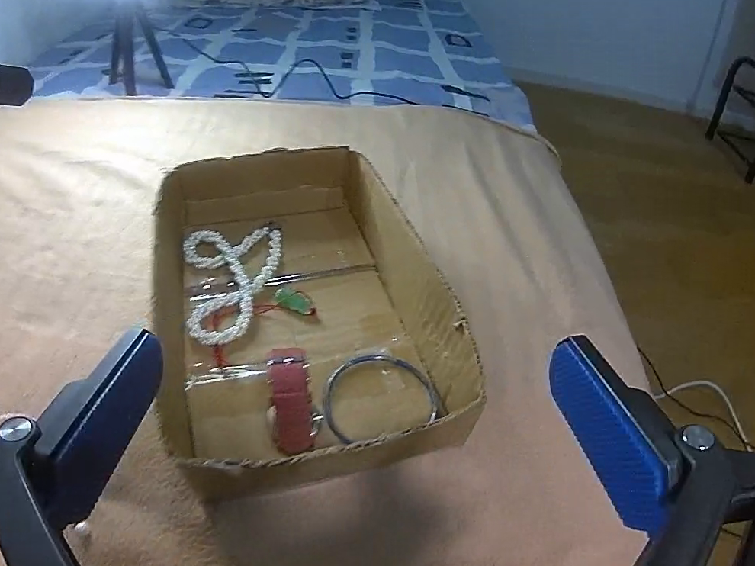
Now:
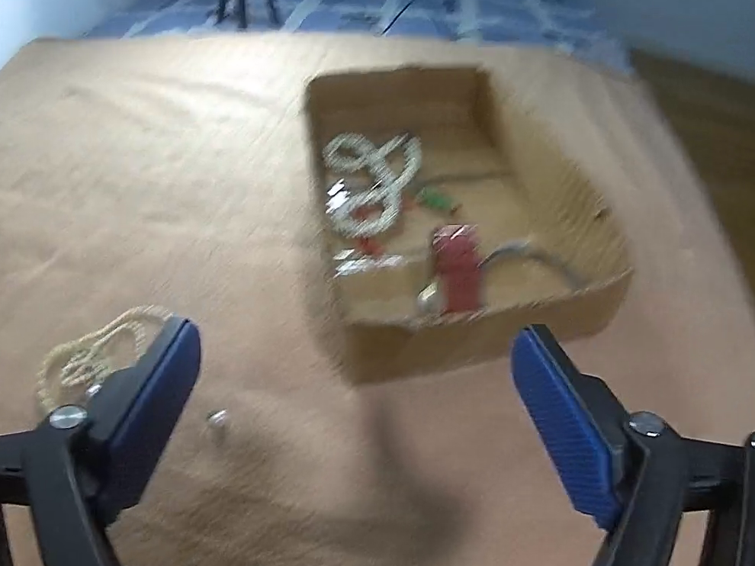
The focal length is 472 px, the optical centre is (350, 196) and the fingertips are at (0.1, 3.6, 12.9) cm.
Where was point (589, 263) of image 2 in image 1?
[448, 376]
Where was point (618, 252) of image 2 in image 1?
[476, 369]
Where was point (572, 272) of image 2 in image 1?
[431, 383]
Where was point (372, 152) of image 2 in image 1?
[229, 250]
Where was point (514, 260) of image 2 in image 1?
[372, 369]
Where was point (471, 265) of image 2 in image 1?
[301, 398]
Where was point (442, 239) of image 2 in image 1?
[275, 368]
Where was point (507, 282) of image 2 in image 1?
[365, 393]
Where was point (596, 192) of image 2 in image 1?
[457, 300]
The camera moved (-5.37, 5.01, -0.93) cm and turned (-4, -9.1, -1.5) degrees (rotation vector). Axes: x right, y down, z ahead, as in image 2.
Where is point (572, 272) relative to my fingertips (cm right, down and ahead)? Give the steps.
Match in image 1: (431, 383)
Lens distortion: significant, but it mostly cancels in the depth
Without the rotation = (431, 383) rotated by (4, 9.1, 1.5) degrees = (503, 355)
Shift in y = 355 - 272 = 83 px
Pixels from centre = 355 - 196 = 159 px
Depth = (focal length * move down - pixels from centre * move ahead) / shift = (472 * 5.01 - 159 * (-0.93)) / 83 = (2364.72 - (-147.87)) / 83 = 2512.59 / 83 = 30.3 cm
Right of the camera ≈ 15.7 cm
Down from the camera ≈ 5.3 cm
Offset = (right, down, depth) - fingertips = (15.7, 5.3, 30.3) - (0.1, 3.6, 12.9) = (15.6, 1.7, 17.4) cm
Is that point where the fingertips would close? no
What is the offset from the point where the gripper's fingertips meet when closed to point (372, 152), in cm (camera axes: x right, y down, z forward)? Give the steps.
Match in image 1: (229, 250)
Lens distortion: small
Without the rotation = (229, 250) rotated by (4, 9.1, 1.5) degrees = (306, 214)
Shift in x = 306 - 372 = -66 px
Pixels from centre = 306 - 350 = -44 px
Depth = (focal length * move right - pixels from centre * move ahead) / shift = (472 * (-5.37) - (-44) * (-0.93)) / (-66) = (-2534.64 - 40.92) / (-66) = -2575.56 / (-66) = 39.0 cm
Right of the camera = (x - centre x) * depth / focal length = (372 - 350) * 39.0 / 472 = 1.8 cm
Down from the camera = (y - centre y) * depth / focal length = (152 - 196) * 39.0 / 472 = -3.6 cm
Offset = (right, down, depth) - fingertips = (1.8, -3.6, 39.0) - (0.1, 3.6, 12.9) = (1.7, -7.2, 26.1) cm
Is that point where the fingertips would close? no
